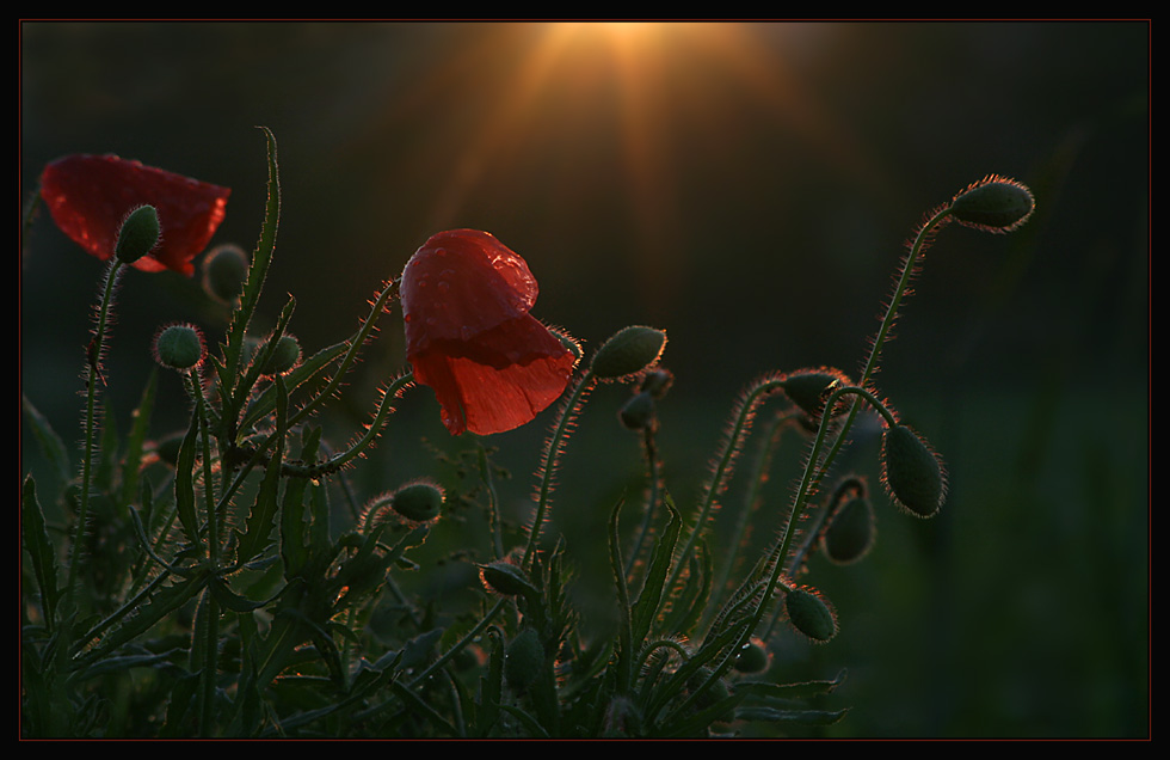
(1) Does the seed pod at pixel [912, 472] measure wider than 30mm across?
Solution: No.
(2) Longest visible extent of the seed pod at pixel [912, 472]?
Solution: 23mm.
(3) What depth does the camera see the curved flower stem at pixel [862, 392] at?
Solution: 330mm.
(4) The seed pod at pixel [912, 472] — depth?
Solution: 345mm.
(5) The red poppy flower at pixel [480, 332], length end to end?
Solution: 47mm.
